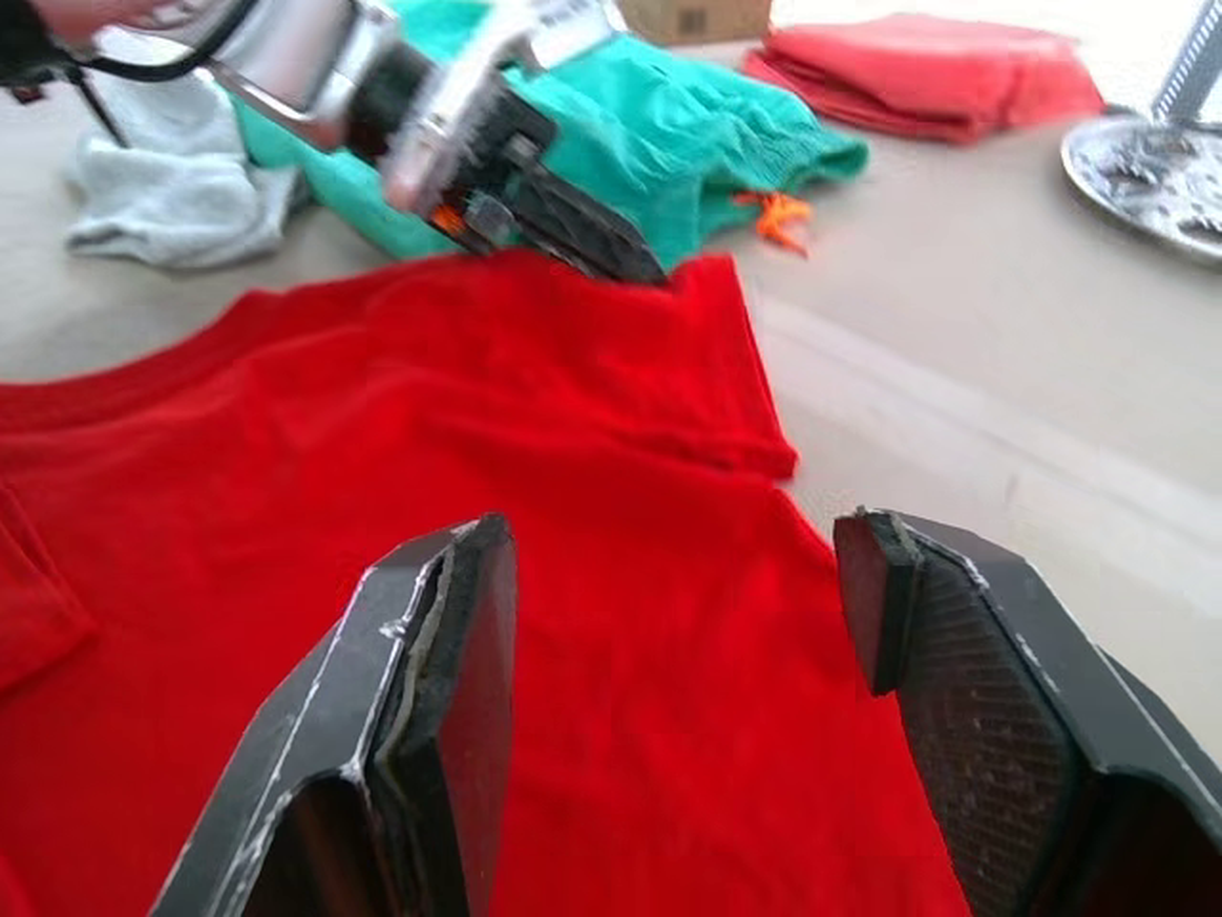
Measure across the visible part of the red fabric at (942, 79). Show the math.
True size ~ 25.1 cm
Edge pixels: (750, 56), (1101, 98)
Size in pixels = sqrt((1101 - 750)**2 + (98 - 56)**2) = 354 px
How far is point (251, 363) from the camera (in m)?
0.291
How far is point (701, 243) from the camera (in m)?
0.375
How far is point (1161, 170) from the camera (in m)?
0.443
